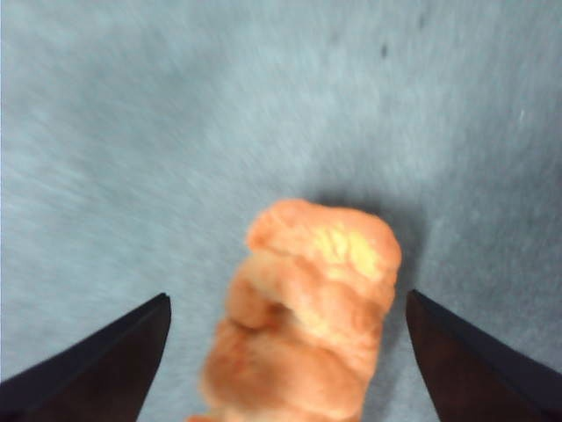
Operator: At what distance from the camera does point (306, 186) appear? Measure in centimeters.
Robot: Approximately 17.6 cm.
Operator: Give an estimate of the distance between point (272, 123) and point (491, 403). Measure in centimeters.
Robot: Approximately 14.1 cm.
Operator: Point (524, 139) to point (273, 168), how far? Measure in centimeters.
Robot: Approximately 10.5 cm.
